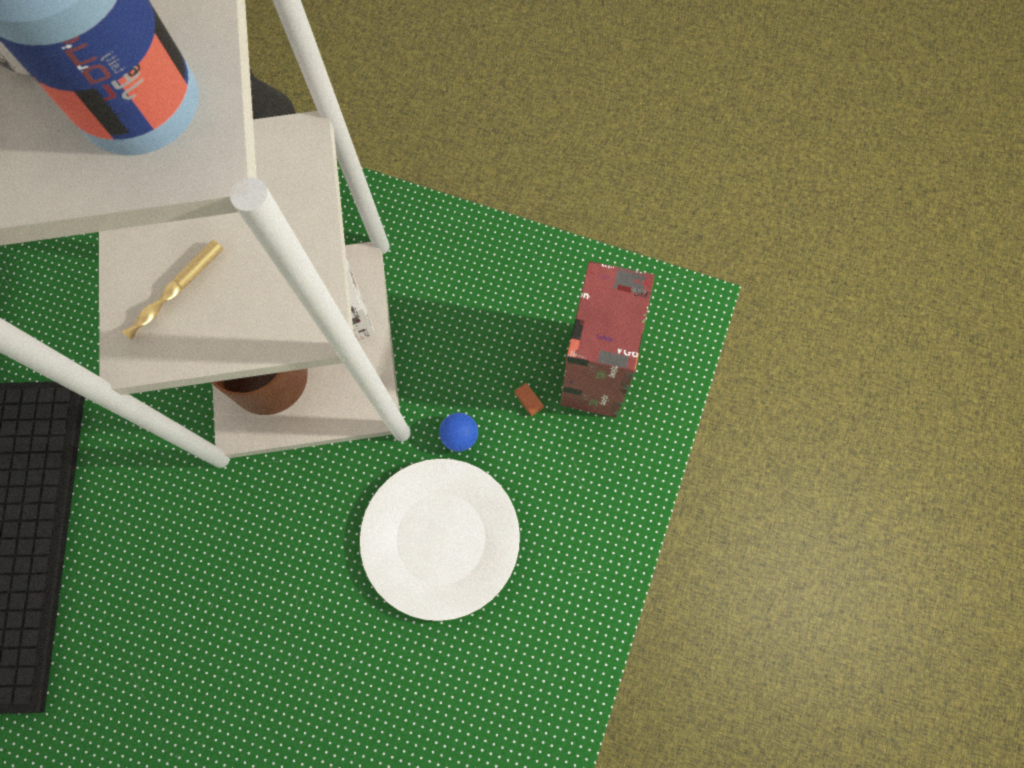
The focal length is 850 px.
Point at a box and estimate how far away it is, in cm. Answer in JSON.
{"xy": [606, 338], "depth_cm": 79.8}
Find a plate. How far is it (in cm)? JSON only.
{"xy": [439, 539], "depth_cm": 92.2}
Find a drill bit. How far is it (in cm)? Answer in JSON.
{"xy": [175, 286], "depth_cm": 70.2}
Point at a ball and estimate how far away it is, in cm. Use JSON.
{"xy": [458, 432], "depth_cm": 91.6}
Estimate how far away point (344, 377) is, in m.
0.963
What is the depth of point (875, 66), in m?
2.031
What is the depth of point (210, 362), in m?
0.692
